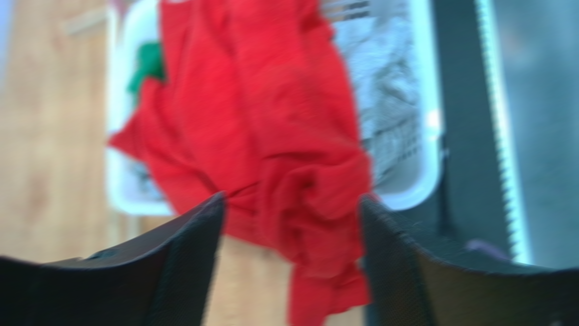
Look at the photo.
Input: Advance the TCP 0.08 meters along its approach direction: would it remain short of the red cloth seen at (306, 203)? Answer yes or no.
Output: no
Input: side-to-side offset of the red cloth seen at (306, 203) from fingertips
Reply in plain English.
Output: Close to 0.010 meters to the right.
